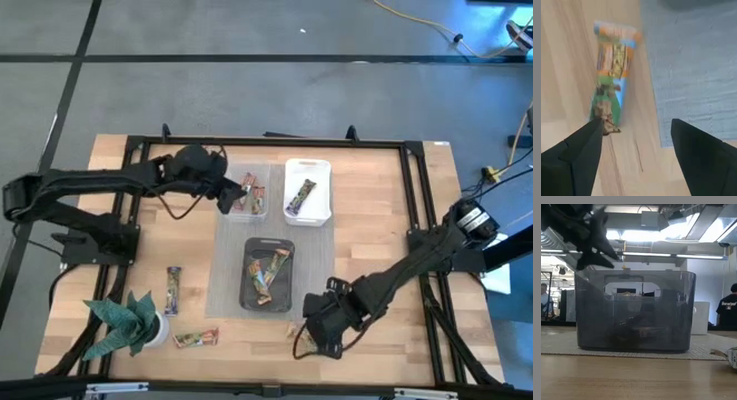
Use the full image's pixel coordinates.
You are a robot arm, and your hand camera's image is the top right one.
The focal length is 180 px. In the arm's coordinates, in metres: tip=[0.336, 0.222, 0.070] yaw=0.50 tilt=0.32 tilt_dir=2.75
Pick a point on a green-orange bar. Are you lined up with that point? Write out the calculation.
Green-orange bar: at (610, 70)
Going straight down, the gripper lands at: (646, 108)
Offset right in the picture ≈ -0.034 m
Offset up in the picture ≈ 0.038 m
Picture right, in the arm's axes = (cos(yaw), sin(yaw)) = (cos(0.50), sin(0.50)) = (0.878, 0.479)
Picture up, in the arm's axes = (-sin(yaw), cos(yaw)) = (-0.479, 0.878)
Move = offset right × picture right + offset up × picture up = -0.034 × (0.878, 0.479) + 0.038 × (-0.479, 0.878) = (-0.048, 0.017) m
New position = tip + move = (0.336, 0.222) + (-0.048, 0.017) = (0.288, 0.239) m
Length of the move = √((-0.048)² + 0.017²) = 0.051 m
Lined up (within 0.02 m)? 0.051 ≥ 0.02, so no
